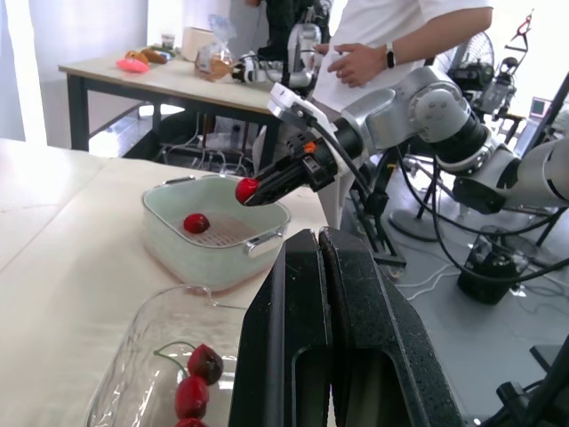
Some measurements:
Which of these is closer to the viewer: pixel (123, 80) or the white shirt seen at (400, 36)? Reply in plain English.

The closer one is the white shirt seen at (400, 36).

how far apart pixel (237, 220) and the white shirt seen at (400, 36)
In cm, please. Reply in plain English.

74.7 cm

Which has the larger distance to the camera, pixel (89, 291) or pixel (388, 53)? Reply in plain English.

Pixel (388, 53) lies farther out.

